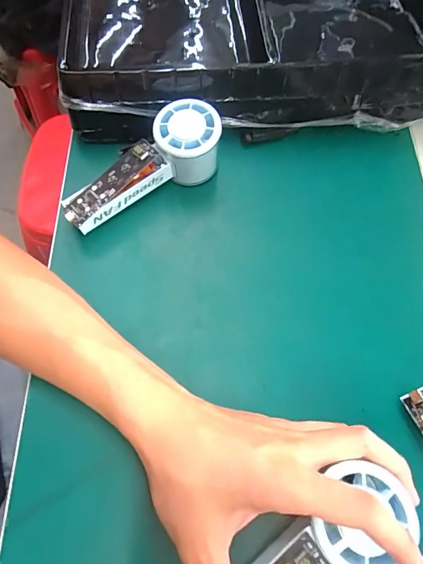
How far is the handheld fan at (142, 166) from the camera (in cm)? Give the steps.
Edge pixels: (83, 234), (216, 110)
Physical span ≈ 16.0 cm
Apparent span = √((216 - 83)² + (234 - 110)²) = 182 px
Focal length ≈ 400 px
Distance = focal length · physical span / apparent span = 400 · 16.0 / 182 = 35.2 cm
